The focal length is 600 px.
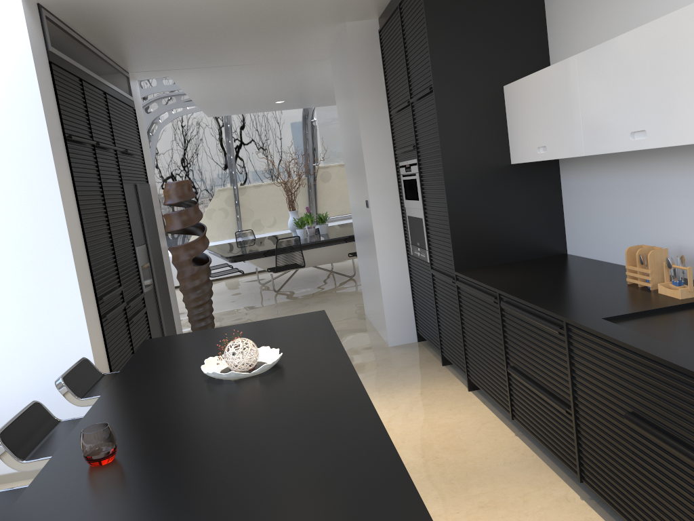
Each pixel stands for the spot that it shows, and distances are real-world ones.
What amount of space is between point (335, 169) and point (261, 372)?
10.3m

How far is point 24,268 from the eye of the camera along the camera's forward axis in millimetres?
3633

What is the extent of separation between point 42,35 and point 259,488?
11.2 ft

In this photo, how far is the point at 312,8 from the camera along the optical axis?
4.63 m

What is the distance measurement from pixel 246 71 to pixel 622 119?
4.80 meters

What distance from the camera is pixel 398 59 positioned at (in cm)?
473

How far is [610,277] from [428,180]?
5.20 feet

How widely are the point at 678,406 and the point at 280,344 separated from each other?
5.38 feet

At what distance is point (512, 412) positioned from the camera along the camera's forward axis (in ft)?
11.2

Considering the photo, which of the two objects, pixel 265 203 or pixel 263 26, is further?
pixel 265 203

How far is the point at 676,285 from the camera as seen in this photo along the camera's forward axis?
2.74 m

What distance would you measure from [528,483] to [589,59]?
2088mm

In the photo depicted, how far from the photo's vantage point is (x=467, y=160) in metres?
4.01

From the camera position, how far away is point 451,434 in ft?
11.7

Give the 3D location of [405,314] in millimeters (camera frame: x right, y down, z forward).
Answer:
(541, 497, 5546)

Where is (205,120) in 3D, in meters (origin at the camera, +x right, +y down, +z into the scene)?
(-2.60, -2.57, 11.02)

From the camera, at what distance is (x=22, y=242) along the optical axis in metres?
3.62

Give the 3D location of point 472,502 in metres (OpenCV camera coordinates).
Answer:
(0.59, 1.14, 2.83)

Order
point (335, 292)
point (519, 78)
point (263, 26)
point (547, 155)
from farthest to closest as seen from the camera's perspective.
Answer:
point (335, 292), point (263, 26), point (519, 78), point (547, 155)

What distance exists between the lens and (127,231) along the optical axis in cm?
502

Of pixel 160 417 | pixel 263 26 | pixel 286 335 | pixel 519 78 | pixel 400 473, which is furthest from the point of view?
pixel 263 26

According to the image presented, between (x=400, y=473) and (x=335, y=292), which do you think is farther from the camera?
(x=335, y=292)

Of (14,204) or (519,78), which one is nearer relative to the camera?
(14,204)
